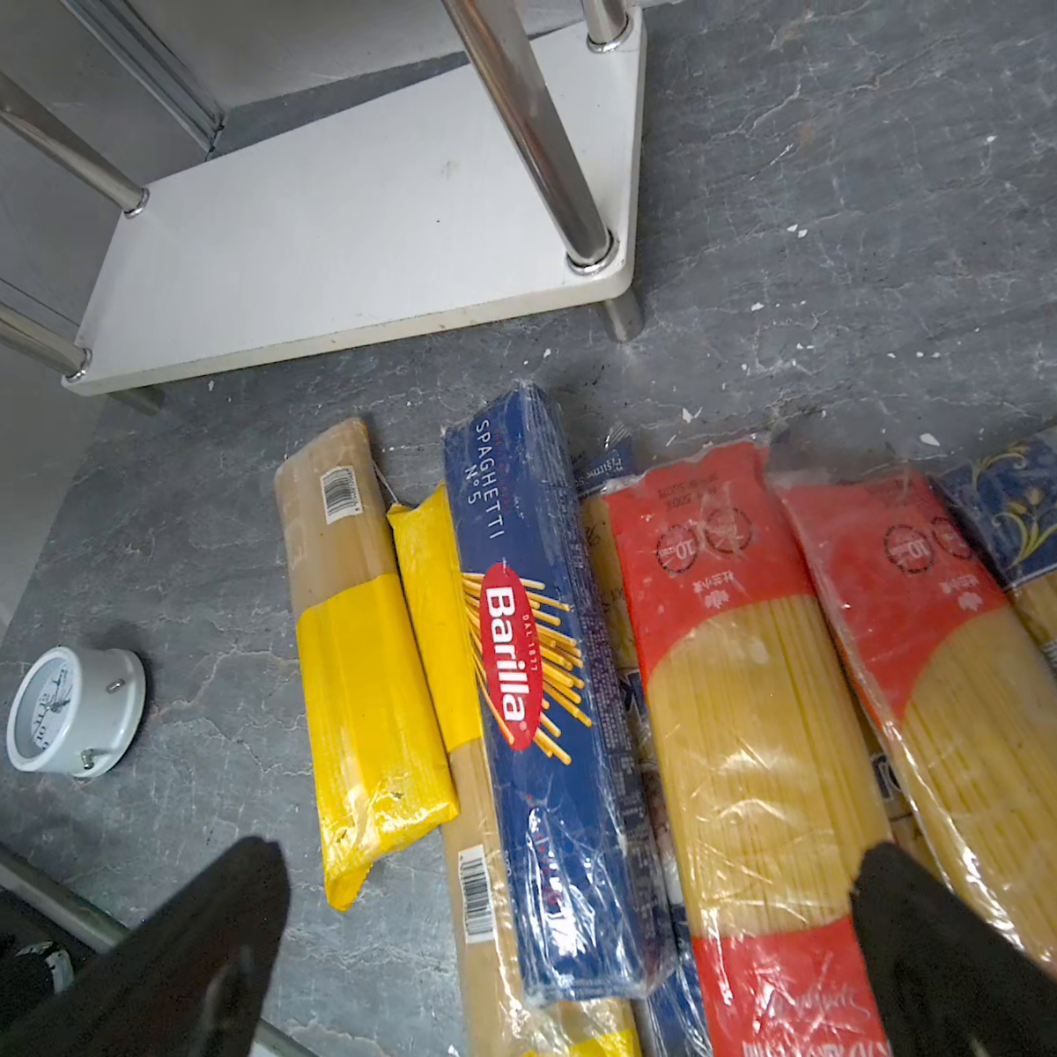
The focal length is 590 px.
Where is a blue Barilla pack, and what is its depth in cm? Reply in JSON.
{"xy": [590, 912], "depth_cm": 23.4}
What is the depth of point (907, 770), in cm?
22.3
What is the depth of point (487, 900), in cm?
28.2
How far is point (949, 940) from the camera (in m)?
0.071
